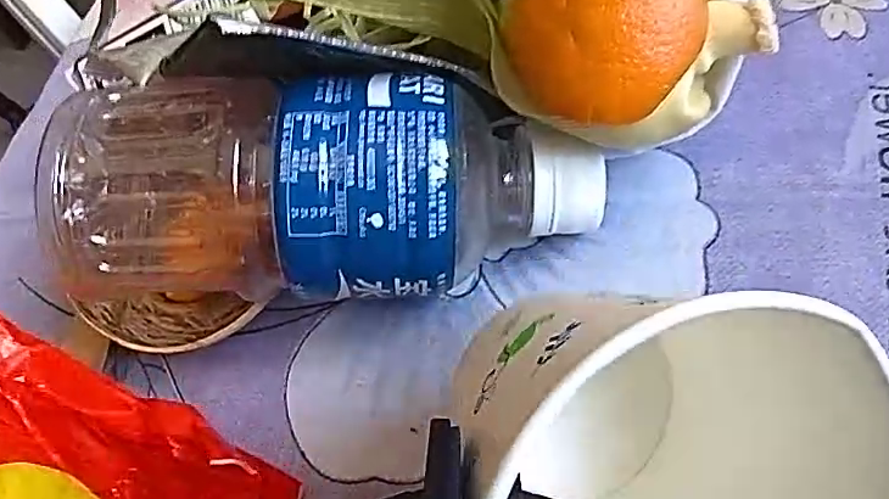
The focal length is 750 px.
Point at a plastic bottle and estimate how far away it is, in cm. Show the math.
Pixel: (380, 184)
Edge pixels: (318, 79), (323, 298)
Apparent size = √((323 - 318)² + (298 - 79)²) = 219 px
True size ≈ 5.9 cm
Distance from the camera = focal length · true size / apparent size = 750 · 5.9 / 219 = 20.2 cm
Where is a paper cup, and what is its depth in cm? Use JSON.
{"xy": [732, 437], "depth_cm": 15.0}
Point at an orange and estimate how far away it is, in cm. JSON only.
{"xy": [603, 24], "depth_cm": 16.5}
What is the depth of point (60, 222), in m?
0.19
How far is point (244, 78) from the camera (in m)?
0.20
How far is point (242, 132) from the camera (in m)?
0.19
